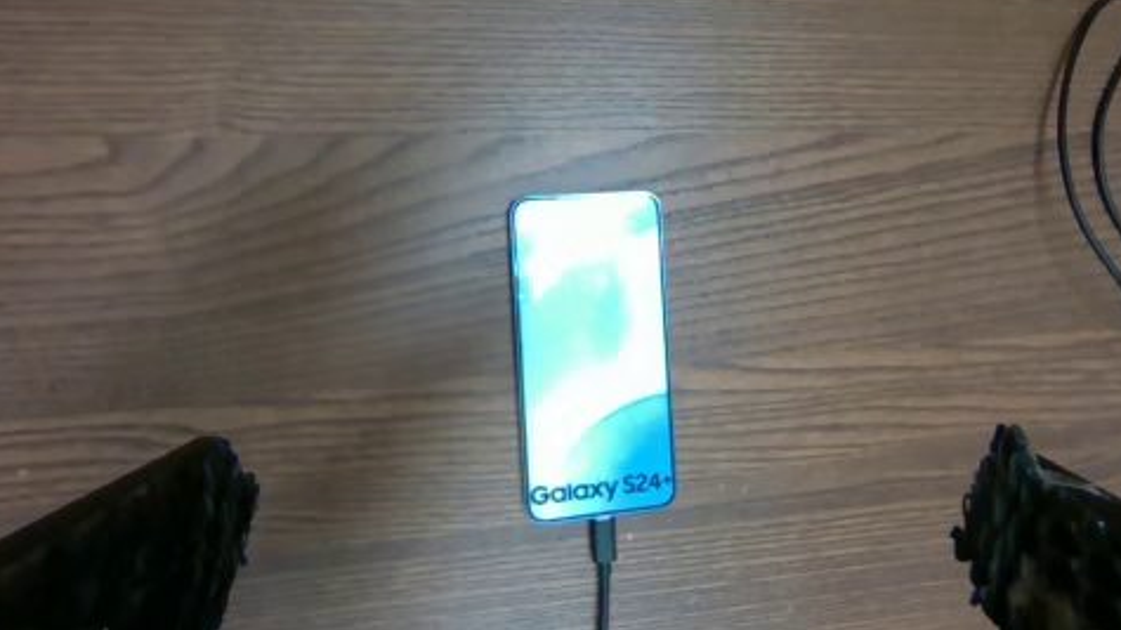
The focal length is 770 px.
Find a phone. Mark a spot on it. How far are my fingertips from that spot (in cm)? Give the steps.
Where the fingertips would meet: pixel (612, 482), depth ~ 9.5 cm
Phone: pixel (584, 237), depth ~ 37.8 cm
Ahead = object depth - fingertip depth = 37.8 - 9.5 = 28.3 cm
Right of the fingertips ~ -1.7 cm
Down from the fingertips ~ -2.1 cm
Total distance = sqrt(ahead**2 + right**2 + down**2) = sqrt(28.3**2 + (-1.7)**2 + (-2.1)**2) = 28.4 cm
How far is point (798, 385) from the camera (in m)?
0.410
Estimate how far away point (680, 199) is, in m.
0.400
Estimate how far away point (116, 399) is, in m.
0.338
